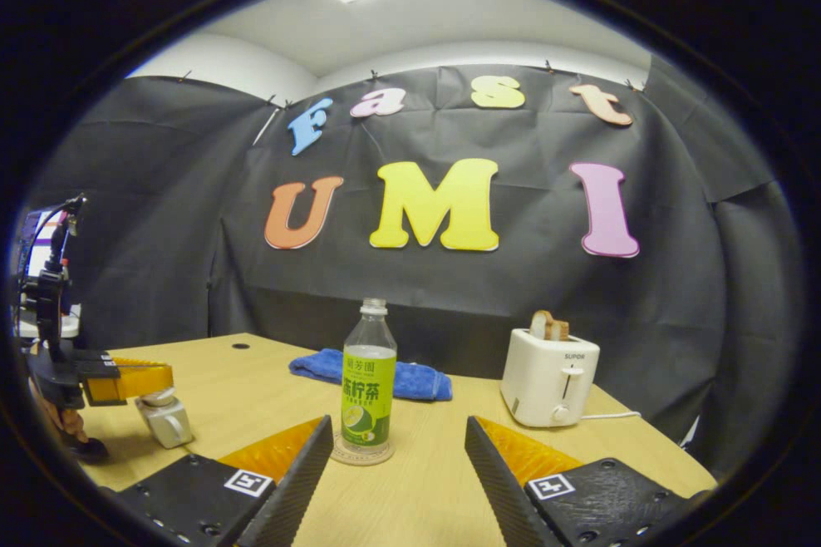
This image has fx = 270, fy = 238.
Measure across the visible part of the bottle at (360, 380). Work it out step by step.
Actual size ~ 5.8 cm
Opposite edges: (341, 379), (393, 384)
Apparent size = sqrt((393 - 341)**2 + (384 - 379)**2) = 52 px
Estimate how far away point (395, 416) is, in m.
0.406
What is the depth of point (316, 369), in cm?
52.9
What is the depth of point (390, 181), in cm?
73.4
